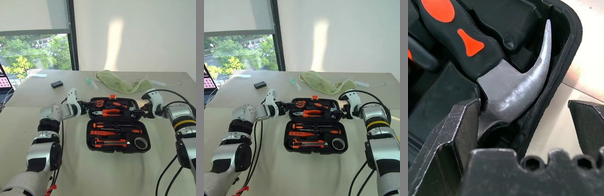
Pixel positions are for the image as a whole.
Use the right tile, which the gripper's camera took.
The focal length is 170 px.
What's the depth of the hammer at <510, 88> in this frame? It's 4in away.
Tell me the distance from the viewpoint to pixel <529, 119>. Roughly 4in from the viewpoint.
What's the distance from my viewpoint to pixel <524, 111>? 4in or so.
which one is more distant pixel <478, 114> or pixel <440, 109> The farther one is pixel <440, 109>.
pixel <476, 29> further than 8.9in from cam No.
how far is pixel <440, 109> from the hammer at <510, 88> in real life Around 2in.
